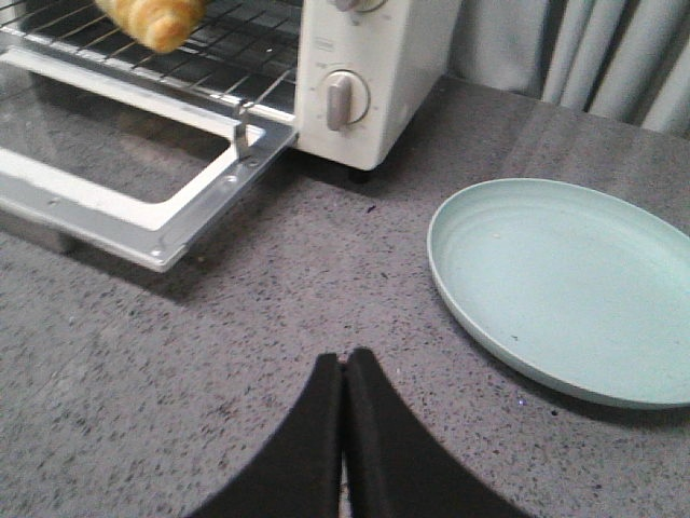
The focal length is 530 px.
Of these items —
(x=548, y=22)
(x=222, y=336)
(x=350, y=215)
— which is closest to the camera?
(x=222, y=336)

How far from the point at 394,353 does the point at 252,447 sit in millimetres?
92

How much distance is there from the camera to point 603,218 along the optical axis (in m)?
0.40

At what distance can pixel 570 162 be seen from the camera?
49.1 centimetres

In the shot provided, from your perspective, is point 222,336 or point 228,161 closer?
point 222,336

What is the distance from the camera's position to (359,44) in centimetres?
33.2

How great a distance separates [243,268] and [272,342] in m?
0.06

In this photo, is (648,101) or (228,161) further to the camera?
(648,101)

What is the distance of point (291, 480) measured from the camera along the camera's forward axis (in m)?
0.07

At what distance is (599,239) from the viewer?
1.278 feet

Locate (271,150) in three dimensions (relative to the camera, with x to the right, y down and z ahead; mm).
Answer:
(-54, -67, 366)

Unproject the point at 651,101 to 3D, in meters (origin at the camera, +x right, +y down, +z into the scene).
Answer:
(0.324, -0.156, 0.570)

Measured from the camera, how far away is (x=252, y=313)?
303 mm

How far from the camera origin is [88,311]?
0.29 meters

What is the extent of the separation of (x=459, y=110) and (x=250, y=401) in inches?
15.59

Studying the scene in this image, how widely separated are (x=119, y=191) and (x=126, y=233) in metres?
0.09

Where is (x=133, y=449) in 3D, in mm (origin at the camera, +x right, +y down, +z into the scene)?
(-95, 89, 235)

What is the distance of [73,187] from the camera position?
320 millimetres

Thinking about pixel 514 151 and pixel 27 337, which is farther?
pixel 514 151

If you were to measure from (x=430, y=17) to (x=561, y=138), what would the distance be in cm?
22.0

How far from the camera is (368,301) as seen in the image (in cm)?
32.2

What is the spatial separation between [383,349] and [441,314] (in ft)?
0.16

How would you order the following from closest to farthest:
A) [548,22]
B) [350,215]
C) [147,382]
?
[147,382], [350,215], [548,22]
